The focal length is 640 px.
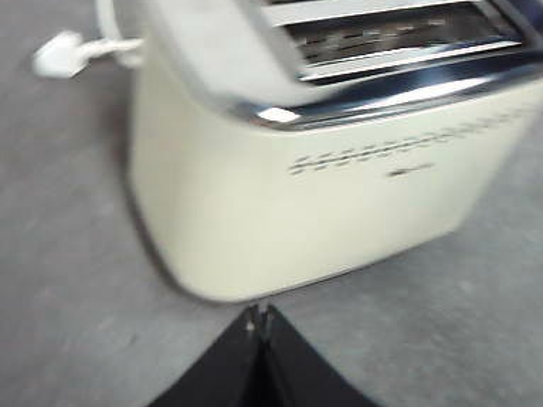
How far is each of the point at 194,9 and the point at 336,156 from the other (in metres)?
0.104

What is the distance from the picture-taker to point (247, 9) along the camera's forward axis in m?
0.332

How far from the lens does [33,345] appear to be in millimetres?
393

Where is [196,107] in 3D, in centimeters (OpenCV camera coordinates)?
(-3.5, -4.5, 29.8)

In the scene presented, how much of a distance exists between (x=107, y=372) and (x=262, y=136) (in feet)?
0.621

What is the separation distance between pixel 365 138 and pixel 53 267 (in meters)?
0.233

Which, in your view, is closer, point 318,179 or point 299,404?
point 299,404

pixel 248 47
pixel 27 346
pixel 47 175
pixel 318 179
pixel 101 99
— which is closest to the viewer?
pixel 248 47

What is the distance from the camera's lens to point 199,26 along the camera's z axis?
1.041 feet

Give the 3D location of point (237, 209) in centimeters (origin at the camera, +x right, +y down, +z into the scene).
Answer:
(-1.8, 0.3, 33.8)

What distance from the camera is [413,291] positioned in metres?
0.475

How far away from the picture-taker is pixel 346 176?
0.347 meters

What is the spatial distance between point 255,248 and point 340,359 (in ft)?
0.365

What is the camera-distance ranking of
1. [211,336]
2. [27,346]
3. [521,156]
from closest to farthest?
1. [27,346]
2. [211,336]
3. [521,156]

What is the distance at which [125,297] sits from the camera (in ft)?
1.400

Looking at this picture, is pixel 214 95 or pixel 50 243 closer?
pixel 214 95

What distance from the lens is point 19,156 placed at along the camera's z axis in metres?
0.488

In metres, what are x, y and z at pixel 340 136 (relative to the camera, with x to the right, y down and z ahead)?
(0.034, -0.033, 0.316)

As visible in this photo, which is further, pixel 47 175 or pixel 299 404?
pixel 47 175

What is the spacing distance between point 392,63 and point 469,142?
0.088m

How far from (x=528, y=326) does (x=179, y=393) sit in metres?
0.435

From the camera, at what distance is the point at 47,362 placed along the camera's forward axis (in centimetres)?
38.7

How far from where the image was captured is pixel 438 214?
453 millimetres
